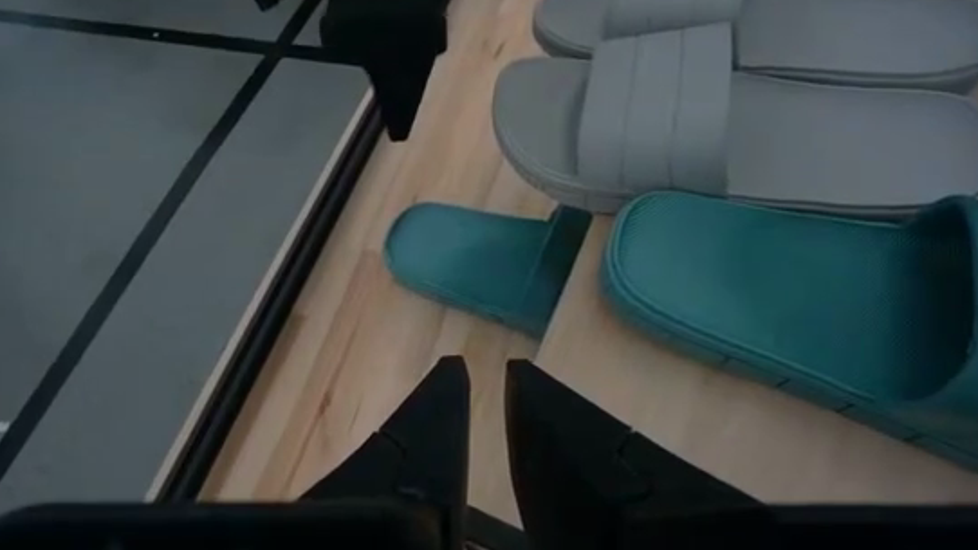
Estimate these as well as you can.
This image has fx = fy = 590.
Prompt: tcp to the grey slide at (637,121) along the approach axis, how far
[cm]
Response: About 21.4cm, forward only.

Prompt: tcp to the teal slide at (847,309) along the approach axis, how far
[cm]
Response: About 14.5cm, forward only.

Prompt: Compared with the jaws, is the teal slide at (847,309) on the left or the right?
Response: The answer is right.

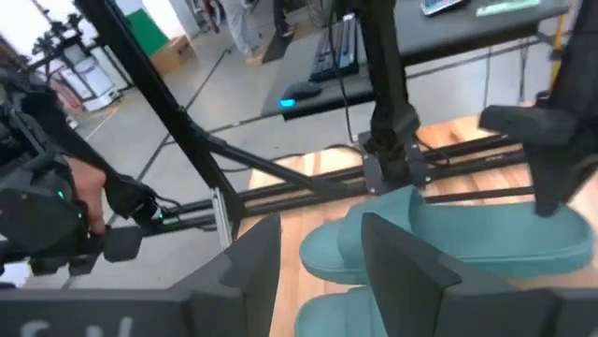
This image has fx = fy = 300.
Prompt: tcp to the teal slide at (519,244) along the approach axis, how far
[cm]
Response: About 14.6cm, forward only.

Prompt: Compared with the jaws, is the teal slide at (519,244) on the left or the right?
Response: The answer is right.

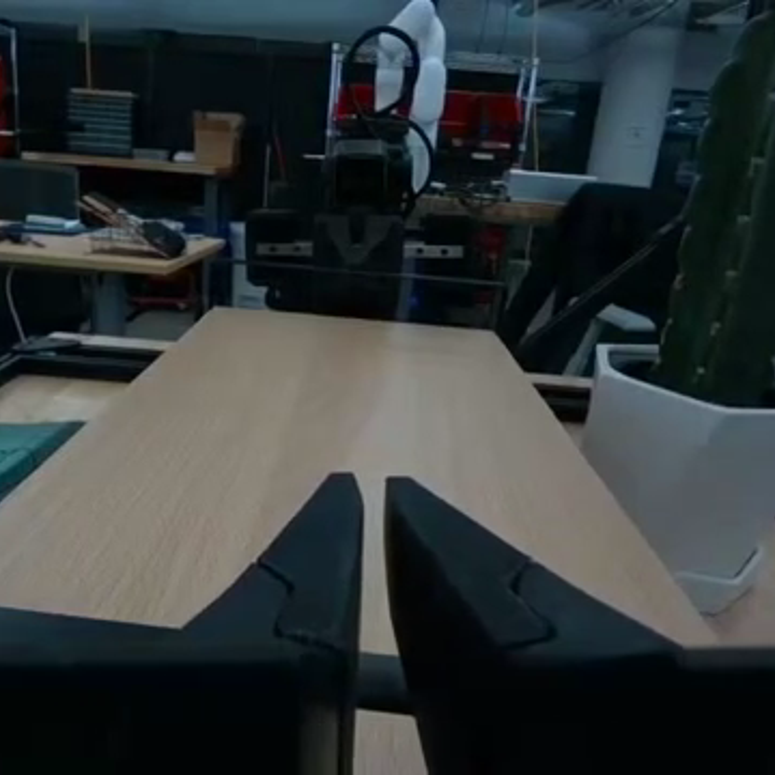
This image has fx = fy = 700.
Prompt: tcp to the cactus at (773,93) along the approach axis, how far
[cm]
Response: About 31.8cm, forward only.

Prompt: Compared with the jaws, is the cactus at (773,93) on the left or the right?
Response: The answer is right.

